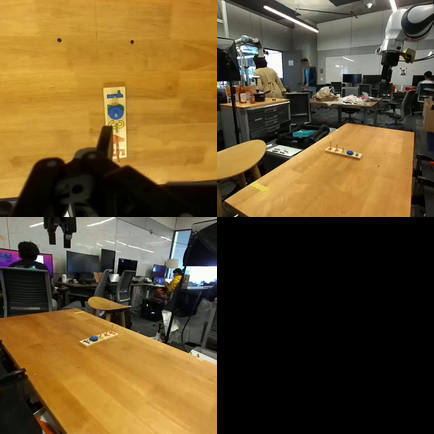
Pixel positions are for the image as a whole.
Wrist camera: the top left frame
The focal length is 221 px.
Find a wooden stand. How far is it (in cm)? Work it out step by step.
Location: (121, 132)
Opposite edges: (105, 122), (125, 122)
Size in pixels = 125 − 105 = 20 px
True size ≈ 5.5 cm
Depth = focal length × true size / size in pixels = 221 × 5.5 / 20 = 60.8 cm
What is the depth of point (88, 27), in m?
0.479
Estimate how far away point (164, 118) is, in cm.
60.4
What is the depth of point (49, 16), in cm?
46.1
